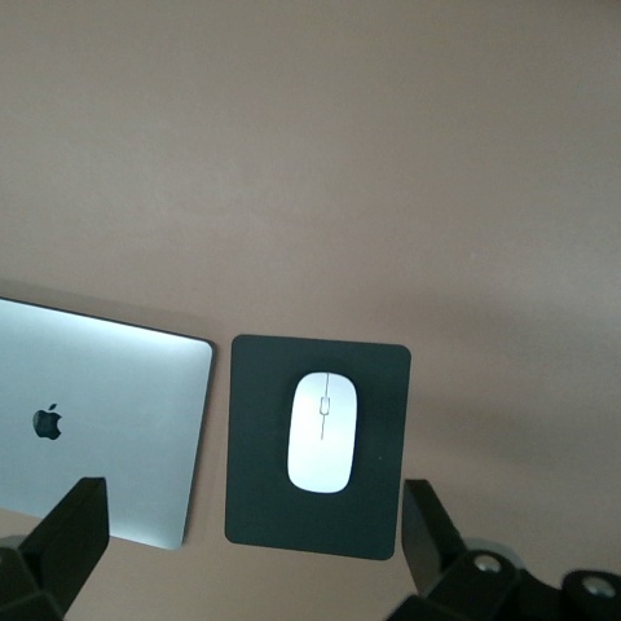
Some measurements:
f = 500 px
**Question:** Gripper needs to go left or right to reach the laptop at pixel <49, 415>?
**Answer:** Left.

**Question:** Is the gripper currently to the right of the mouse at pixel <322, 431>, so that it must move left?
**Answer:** No.

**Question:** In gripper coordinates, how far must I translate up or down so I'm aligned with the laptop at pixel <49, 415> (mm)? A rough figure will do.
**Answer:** Down: 63mm.

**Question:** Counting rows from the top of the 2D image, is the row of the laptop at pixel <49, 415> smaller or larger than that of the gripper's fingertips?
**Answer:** Smaller.

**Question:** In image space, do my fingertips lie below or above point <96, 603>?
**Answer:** Above.

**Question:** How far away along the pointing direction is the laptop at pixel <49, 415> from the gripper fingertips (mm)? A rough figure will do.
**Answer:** 317mm.

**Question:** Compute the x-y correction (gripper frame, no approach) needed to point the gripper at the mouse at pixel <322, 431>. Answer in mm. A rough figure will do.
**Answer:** Right: 43mm, down: 66mm.

